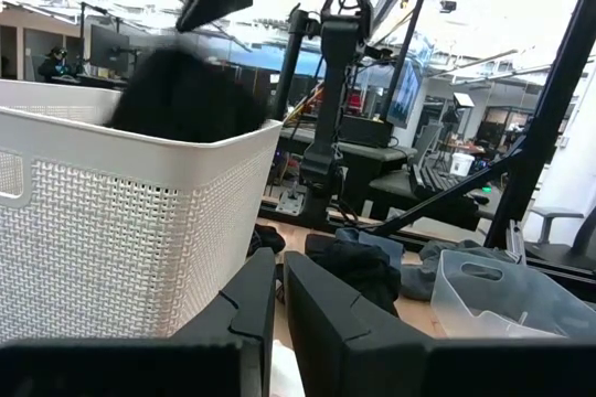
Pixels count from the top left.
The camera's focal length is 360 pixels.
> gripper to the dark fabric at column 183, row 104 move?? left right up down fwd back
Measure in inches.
Left 2.5 in, up 1.2 in, forward 8.0 in.
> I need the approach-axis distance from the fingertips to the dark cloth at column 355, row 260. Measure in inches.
12.2 in.
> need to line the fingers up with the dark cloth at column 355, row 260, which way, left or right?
Right.
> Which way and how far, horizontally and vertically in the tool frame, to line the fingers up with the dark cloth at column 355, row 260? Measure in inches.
Right 5.1 in, down 6.8 in.
